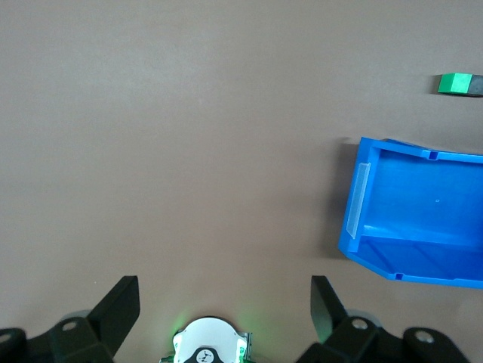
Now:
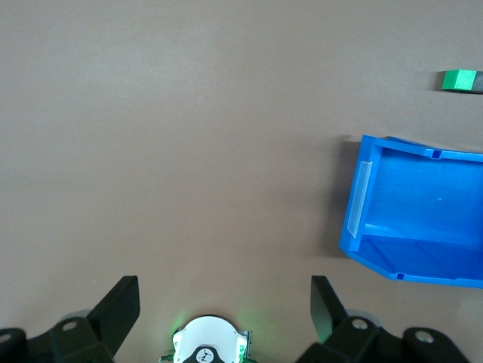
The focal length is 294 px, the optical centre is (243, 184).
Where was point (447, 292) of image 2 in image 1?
[446, 293]
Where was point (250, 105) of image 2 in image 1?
[250, 108]
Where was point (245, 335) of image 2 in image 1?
[245, 337]
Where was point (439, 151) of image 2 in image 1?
[436, 152]
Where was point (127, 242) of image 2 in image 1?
[128, 243]
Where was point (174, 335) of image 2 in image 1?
[174, 336]
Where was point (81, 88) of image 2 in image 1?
[84, 91]
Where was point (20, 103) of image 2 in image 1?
[24, 105]
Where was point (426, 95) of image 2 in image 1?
[423, 98]
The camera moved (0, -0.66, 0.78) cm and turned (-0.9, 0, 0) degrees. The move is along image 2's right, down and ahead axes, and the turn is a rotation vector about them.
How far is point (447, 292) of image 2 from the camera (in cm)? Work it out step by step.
Match in image 1: (446, 293)
Lens distortion: small
Without the rotation = (446, 293) rotated by (0.9, 0, 0) degrees = (445, 288)
Parallax in y = 288 - 292 = -4 px, too small to triangulate
Depth: about 69.8 cm
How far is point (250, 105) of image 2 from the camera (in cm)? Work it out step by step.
Match in image 1: (250, 108)
Lens distortion: small
Without the rotation = (250, 108) rotated by (0.9, 0, 0) degrees = (250, 103)
Parallax in y = 103 - 105 = -2 px, too small to triangulate
Depth: about 59.3 cm
